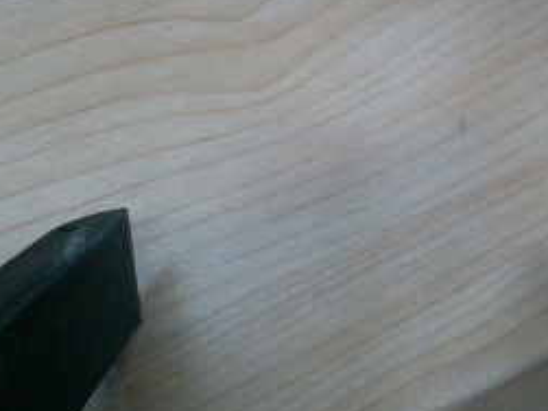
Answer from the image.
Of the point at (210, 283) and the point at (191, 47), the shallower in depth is the point at (210, 283).
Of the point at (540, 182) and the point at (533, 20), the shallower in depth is the point at (540, 182).
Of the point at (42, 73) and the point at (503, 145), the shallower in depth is the point at (503, 145).
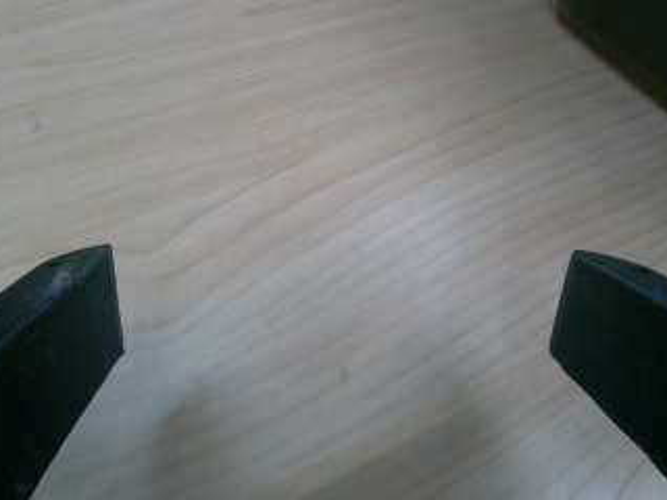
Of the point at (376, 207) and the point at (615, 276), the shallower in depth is the point at (615, 276).
